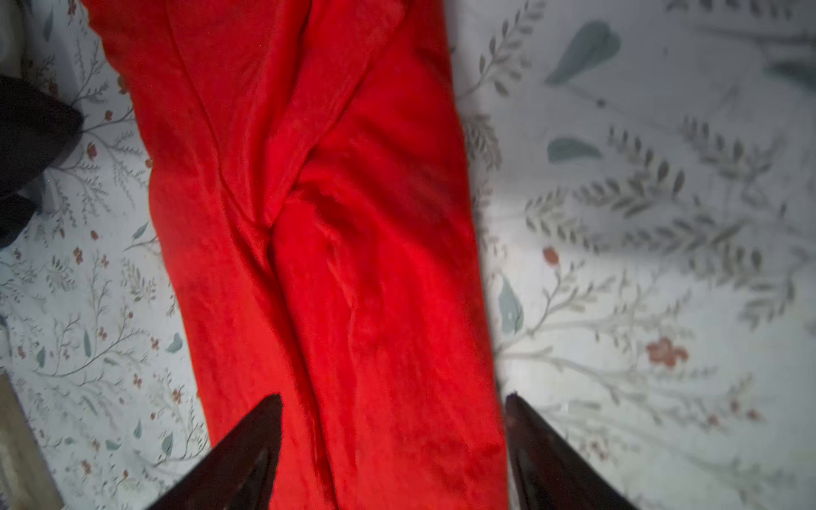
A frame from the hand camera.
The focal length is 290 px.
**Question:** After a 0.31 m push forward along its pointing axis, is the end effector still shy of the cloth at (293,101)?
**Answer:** no

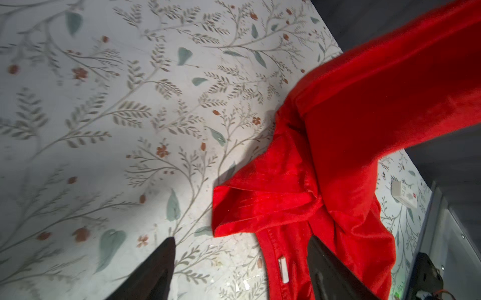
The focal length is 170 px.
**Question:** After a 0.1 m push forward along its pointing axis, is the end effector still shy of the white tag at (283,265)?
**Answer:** no

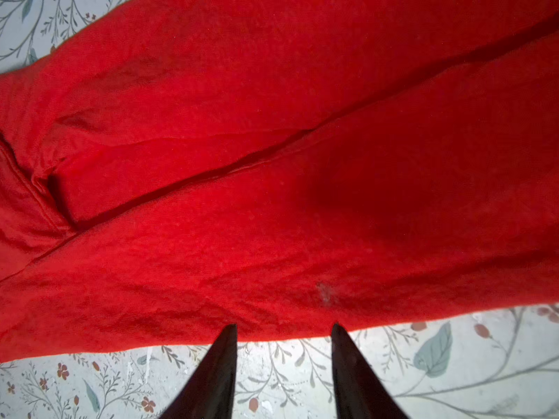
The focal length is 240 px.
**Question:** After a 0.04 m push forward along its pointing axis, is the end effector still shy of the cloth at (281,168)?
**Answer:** yes

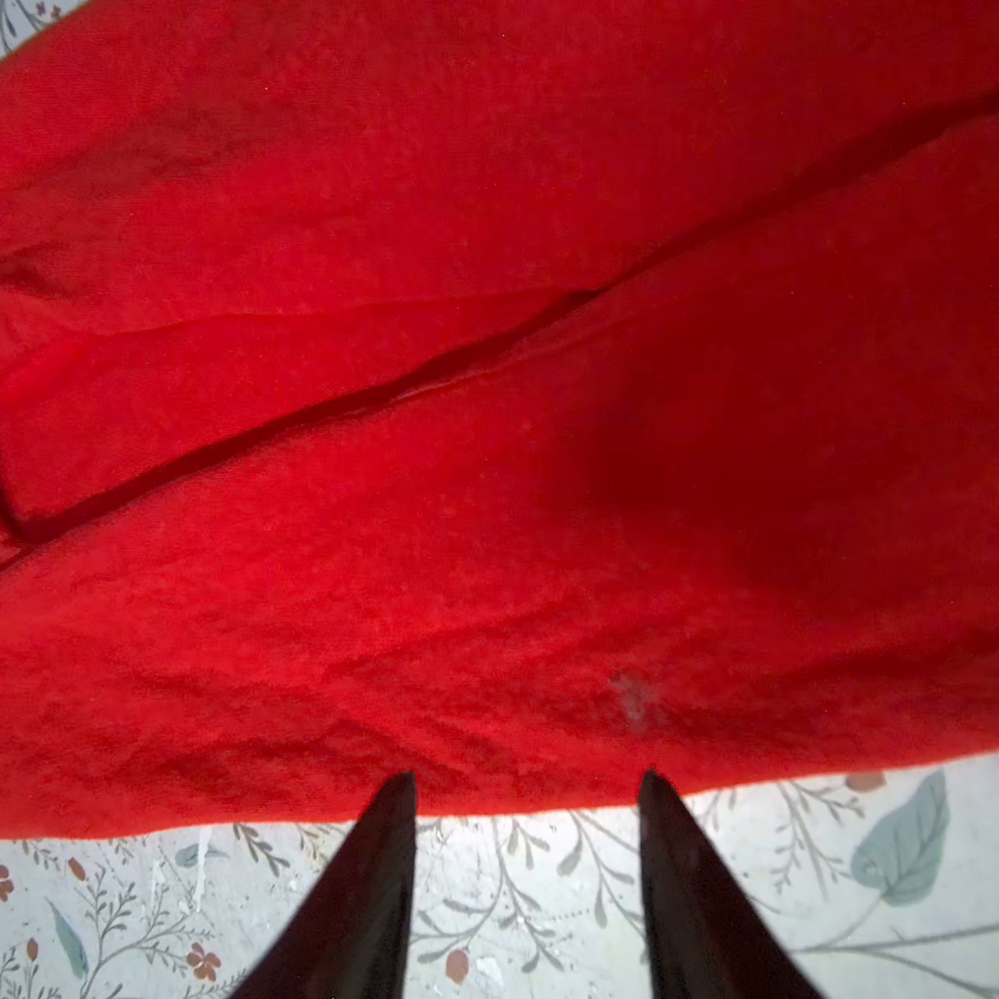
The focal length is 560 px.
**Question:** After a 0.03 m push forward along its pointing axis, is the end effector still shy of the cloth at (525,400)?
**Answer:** yes

